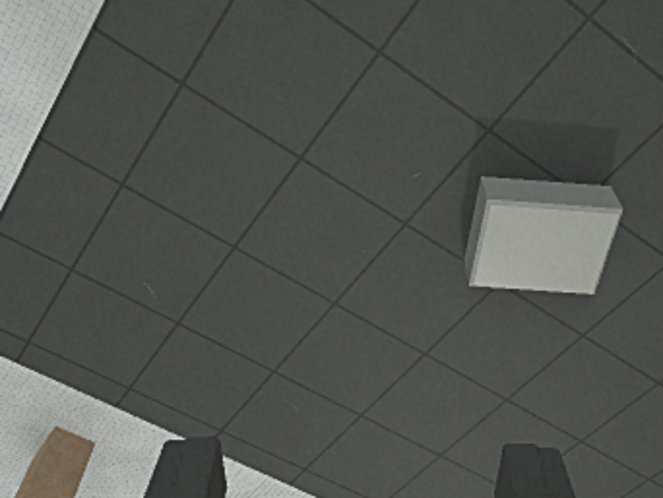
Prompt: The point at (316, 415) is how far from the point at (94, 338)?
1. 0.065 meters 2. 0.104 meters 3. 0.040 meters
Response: 2

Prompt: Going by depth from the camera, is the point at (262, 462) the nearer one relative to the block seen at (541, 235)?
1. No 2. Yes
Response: 1

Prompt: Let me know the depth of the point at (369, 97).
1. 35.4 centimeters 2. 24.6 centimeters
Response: 2

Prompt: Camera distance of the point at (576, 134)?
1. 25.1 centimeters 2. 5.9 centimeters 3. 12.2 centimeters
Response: 1

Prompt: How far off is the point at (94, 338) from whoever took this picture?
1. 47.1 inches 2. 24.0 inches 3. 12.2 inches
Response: 3

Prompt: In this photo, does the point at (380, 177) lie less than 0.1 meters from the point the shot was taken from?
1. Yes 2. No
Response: 2

